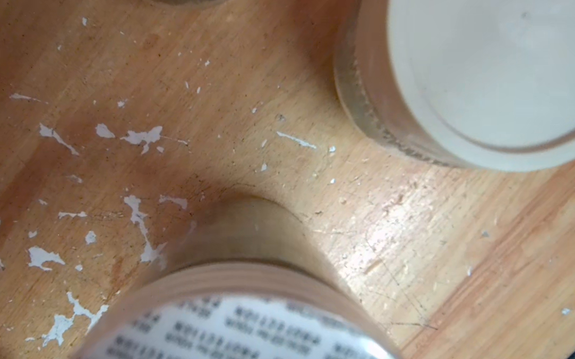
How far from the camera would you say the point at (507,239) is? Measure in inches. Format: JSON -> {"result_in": 7.9}
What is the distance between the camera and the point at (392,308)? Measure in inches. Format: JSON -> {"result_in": 7.7}
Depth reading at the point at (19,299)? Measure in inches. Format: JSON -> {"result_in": 6.6}
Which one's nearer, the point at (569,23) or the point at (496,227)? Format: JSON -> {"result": "point at (569,23)"}
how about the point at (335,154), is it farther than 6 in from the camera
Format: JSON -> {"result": true}
